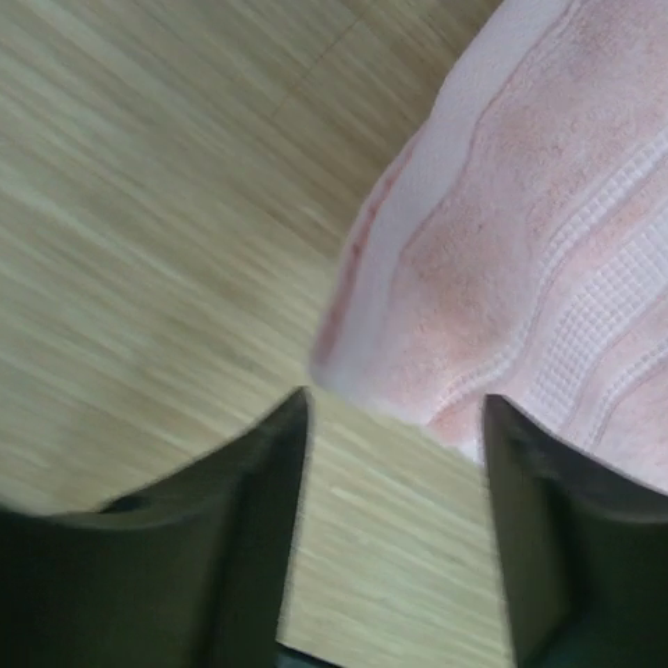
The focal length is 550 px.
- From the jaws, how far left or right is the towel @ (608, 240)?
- Estimate: 72 millimeters right.
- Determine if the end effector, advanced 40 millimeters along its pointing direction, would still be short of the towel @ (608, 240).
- Yes.
